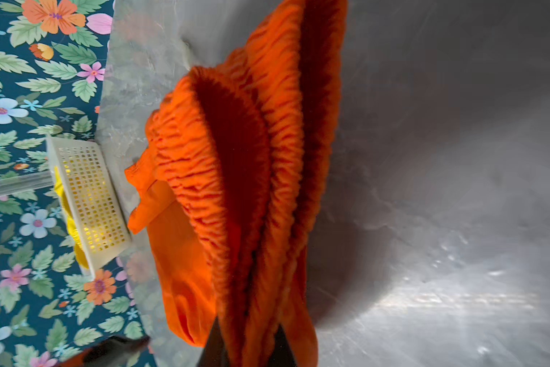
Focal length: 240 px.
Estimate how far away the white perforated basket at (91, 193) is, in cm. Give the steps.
Real size ~ 29.9 cm
Edge pixels: (70, 139), (108, 262)
Size in the image = sqrt((108 - 70)**2 + (262 - 139)**2) = 129 px
Distance from the camera = focal length * real size / size in the image = 240 * 29.9 / 129 = 55.6 cm
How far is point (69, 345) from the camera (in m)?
0.723
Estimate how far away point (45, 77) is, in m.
0.495
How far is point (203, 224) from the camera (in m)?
0.071
